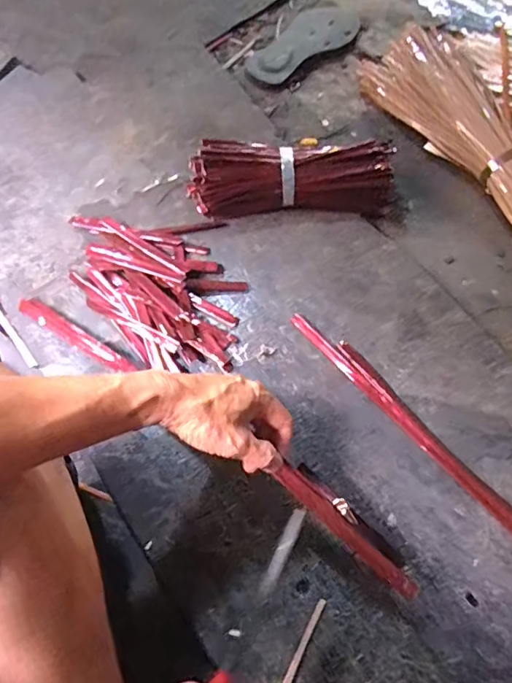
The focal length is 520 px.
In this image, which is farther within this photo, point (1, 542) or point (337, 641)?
point (337, 641)

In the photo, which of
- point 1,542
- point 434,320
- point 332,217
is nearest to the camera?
point 1,542

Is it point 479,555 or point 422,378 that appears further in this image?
point 422,378

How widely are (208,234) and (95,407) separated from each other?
1.153 ft

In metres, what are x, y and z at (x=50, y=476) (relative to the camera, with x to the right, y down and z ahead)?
(-0.153, 0.100, 0.389)

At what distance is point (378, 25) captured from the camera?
882mm

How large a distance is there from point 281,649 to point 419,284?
0.402 meters

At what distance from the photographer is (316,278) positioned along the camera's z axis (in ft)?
2.020

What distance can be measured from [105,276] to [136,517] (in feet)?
0.914

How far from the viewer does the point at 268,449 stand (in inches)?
17.16

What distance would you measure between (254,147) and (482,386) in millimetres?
377

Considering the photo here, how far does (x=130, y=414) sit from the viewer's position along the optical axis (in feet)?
1.236

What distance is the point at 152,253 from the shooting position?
0.634 meters

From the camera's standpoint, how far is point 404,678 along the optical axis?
447mm

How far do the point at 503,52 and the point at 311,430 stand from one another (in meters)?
0.626

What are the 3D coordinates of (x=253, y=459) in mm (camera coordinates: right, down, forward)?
(-2, 98, 433)

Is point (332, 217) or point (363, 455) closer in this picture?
point (363, 455)

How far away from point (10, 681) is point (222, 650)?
0.567 feet

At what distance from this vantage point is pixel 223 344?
0.583 metres

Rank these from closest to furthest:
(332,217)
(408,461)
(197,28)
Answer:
(408,461) < (332,217) < (197,28)

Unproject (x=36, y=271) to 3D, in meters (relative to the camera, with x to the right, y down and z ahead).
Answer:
(-0.267, -0.086, 0.635)

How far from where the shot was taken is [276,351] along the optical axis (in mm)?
579

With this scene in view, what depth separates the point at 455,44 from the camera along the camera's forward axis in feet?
2.565
